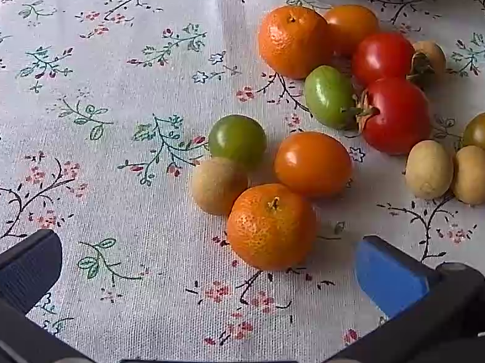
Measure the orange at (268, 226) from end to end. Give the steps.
Actual span ≈ 3.6 cm
Edges: (233, 205), (309, 251)
Span in the image = √((309 − 233)² + (251 − 205)²) = 89 px
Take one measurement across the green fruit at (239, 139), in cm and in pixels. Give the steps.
Actual span ≈ 2.7 cm
Edges: (210, 129), (265, 149)
Span in the image = √((265 − 210)² + (149 − 129)²) = 59 px
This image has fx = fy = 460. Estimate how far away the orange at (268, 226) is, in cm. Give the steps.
Depth = focal length × actual span / span in the image = 460 × 3.6 / 89 = 18.6 cm
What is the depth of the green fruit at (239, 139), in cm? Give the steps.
Depth = focal length × actual span / span in the image = 460 × 2.7 / 59 = 21.1 cm
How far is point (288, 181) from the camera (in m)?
0.202
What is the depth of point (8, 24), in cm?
31.0
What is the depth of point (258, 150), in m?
0.214
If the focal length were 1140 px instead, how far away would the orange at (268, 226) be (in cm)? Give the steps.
Depth = focal length × actual span / span in the image = 1140 × 3.6 / 89 = 46.1 cm
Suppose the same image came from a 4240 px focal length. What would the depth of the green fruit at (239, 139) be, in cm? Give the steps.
Depth = focal length × actual span / span in the image = 4240 × 2.7 / 59 = 194.0 cm
